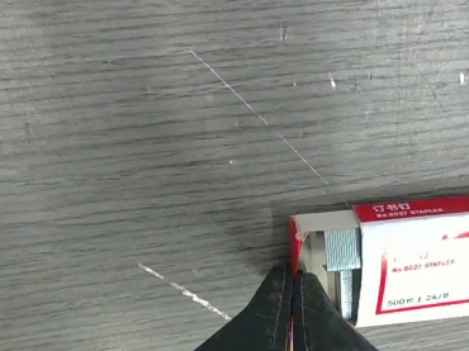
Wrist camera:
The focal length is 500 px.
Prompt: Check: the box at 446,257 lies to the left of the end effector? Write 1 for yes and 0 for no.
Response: 0

